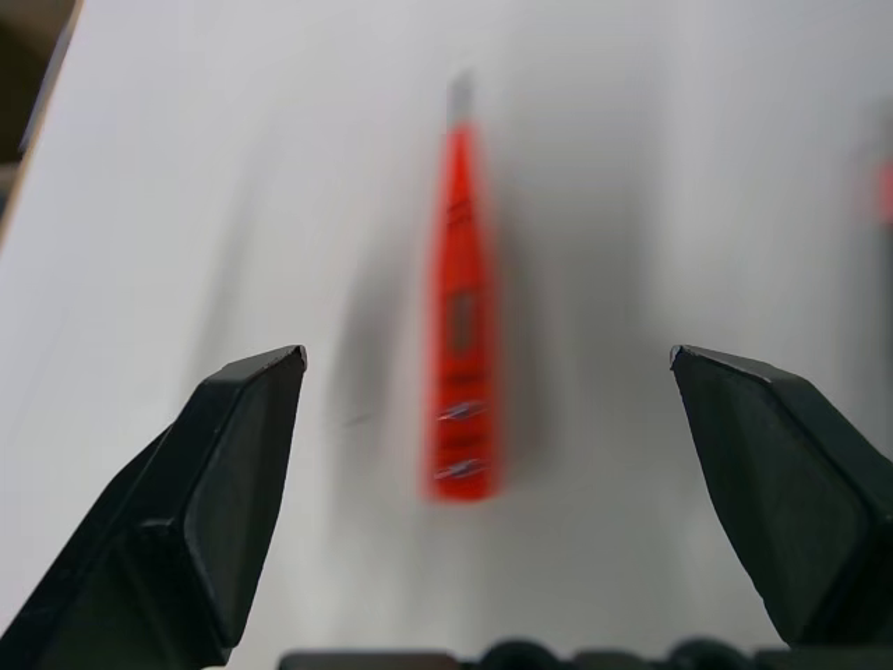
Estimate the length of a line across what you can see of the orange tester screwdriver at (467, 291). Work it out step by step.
True span ≈ 9.8 cm
Edges: (461, 498), (472, 122)
Span in the image = √((472 - 461)² + (498 - 122)²) = 376 px
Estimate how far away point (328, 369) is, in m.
0.138
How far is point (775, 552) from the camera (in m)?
0.073
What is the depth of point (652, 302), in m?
0.136
